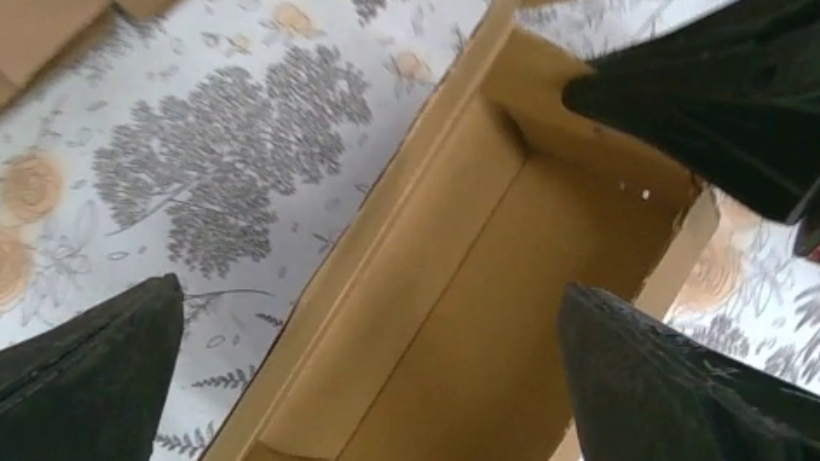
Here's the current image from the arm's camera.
Which half of the picture (left or right) would you mask so that the part of the floral cloth at <186, 160> disappears? Format: JSON
=> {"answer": "left"}
To put the floral cloth at <186, 160> dead centre, is aiming the camera a bit more to the left the correct fix? Format: JSON
=> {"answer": "yes"}
